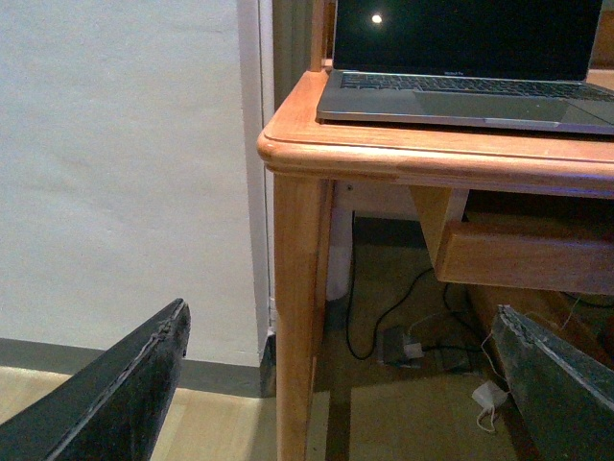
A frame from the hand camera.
Work out how far the wall near column 116, row 163 is from the camera's viewpoint. -> Somewhere near 63.8cm.
Work out how far the spot at pixel column 127, row 118 is from the camera's viewpoint. -> Somewhere near 59.5cm.
Work out how far the spot at pixel column 227, row 24 is from the camera's viewpoint. -> Somewhere near 51.7cm.
